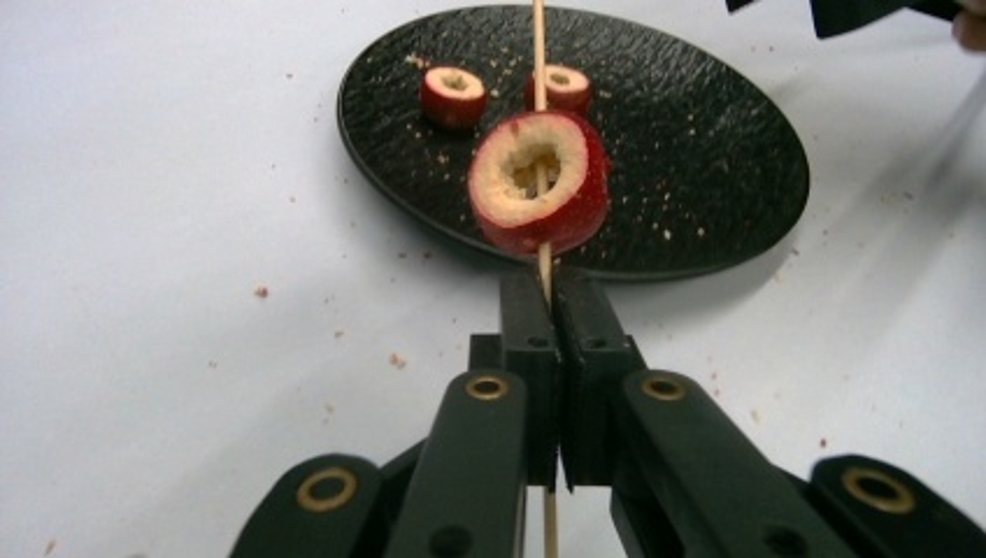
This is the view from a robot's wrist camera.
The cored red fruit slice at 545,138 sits nine centimetres from the camera.
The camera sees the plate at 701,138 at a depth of twenty-four centimetres.
